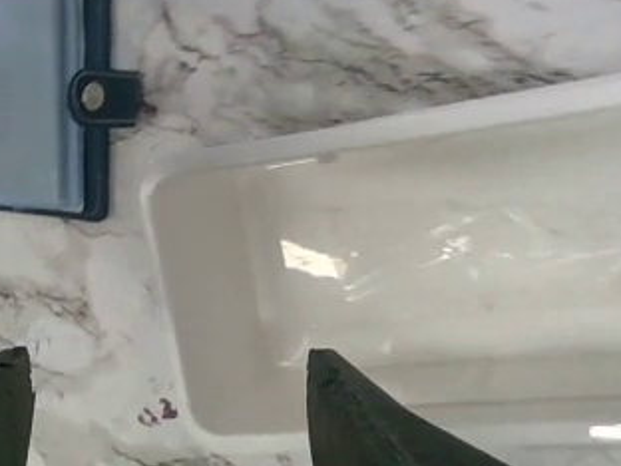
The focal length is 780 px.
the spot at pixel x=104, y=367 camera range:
333 mm
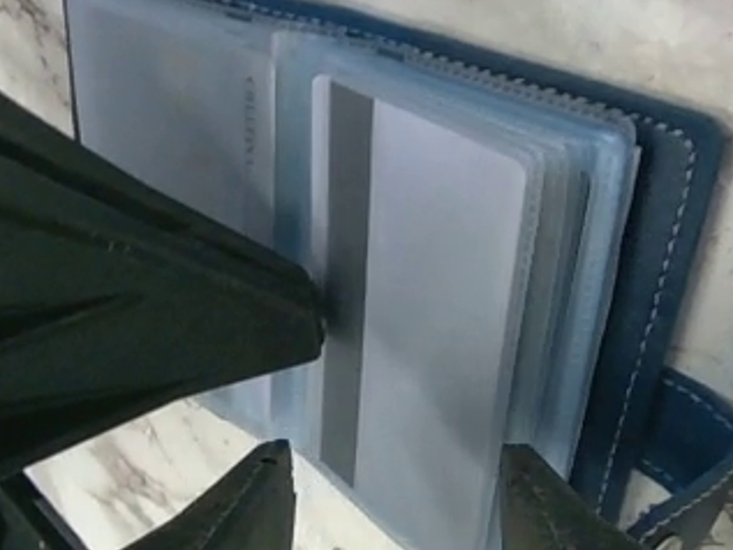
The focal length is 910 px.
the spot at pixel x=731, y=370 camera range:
140 mm
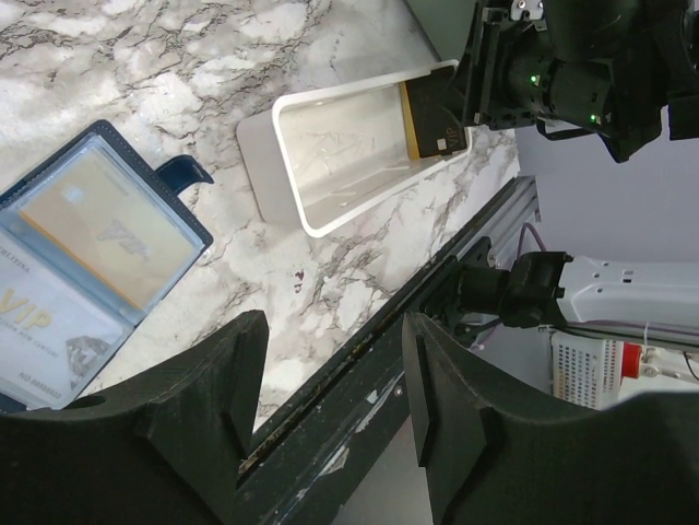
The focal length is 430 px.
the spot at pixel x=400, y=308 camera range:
506 mm
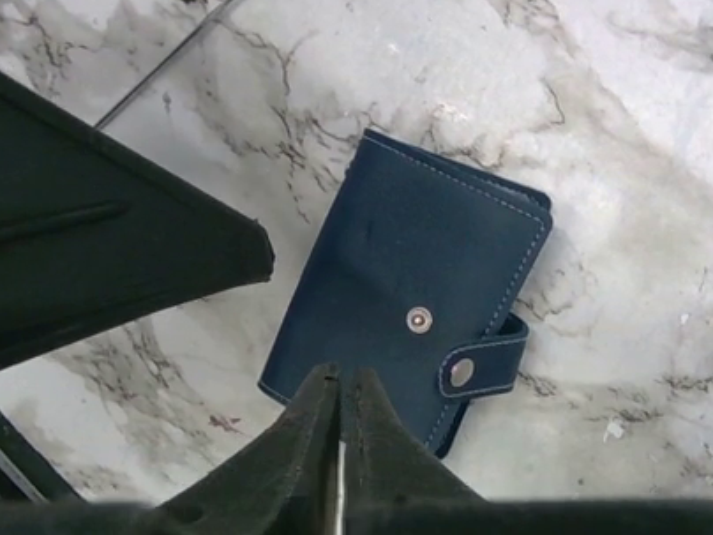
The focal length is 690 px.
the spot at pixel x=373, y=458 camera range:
92 mm
